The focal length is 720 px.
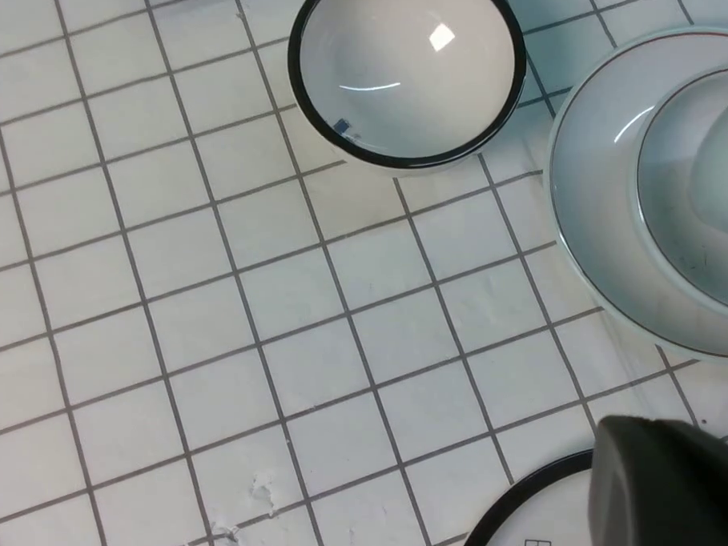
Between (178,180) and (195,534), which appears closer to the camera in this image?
(195,534)

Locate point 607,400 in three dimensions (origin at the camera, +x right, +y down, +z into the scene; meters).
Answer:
(0.121, 0.063, 0.357)

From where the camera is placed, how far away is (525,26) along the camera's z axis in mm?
405

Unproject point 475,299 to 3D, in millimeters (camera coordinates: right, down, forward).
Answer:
(57, 13, 369)

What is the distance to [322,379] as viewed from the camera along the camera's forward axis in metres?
0.36

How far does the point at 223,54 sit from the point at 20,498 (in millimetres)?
248

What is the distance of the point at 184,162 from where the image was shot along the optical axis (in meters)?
0.39

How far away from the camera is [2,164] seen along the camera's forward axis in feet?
1.26

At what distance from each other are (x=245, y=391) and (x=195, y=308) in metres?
0.05

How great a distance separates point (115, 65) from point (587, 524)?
1.112ft

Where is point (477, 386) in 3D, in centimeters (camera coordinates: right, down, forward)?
(5.7, 5.6, 35.8)

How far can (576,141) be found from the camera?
0.38 metres

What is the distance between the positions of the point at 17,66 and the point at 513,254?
0.29m

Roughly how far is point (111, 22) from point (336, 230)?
0.567ft

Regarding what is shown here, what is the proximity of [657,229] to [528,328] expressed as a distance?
0.263 feet

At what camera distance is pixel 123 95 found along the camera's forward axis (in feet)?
1.30

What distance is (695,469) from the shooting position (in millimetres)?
95

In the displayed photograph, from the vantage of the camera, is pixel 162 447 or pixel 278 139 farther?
pixel 278 139

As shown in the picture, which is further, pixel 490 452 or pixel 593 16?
pixel 593 16

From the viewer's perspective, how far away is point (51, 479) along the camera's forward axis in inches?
13.68

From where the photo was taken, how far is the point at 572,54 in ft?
1.32
